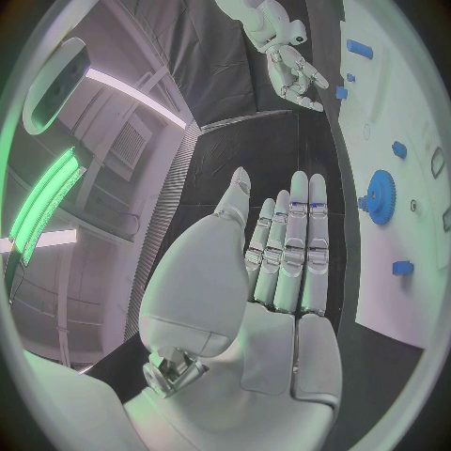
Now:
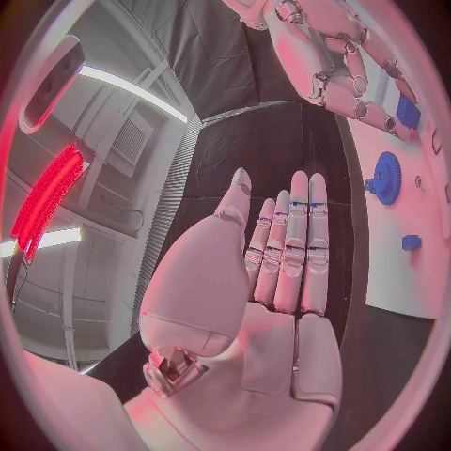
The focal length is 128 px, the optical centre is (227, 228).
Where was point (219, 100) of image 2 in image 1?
[218, 107]
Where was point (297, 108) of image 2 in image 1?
[294, 118]
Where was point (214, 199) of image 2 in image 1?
[211, 206]
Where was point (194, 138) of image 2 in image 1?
[192, 144]
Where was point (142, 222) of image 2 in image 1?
[138, 226]
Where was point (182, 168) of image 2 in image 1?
[180, 174]
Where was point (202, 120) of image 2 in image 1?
[200, 127]
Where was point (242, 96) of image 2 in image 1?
[241, 104]
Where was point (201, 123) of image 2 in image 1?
[199, 130]
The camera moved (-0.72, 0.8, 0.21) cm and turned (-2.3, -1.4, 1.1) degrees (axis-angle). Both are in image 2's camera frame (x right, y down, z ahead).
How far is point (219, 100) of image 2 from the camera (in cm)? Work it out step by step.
In image 1: (218, 107)
Lens distortion: too large to triangulate
Depth by eye ≈ 100.1 cm
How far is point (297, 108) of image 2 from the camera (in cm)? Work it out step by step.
In image 1: (294, 118)
Lens distortion: too large to triangulate
Depth by eye ≈ 75.8 cm
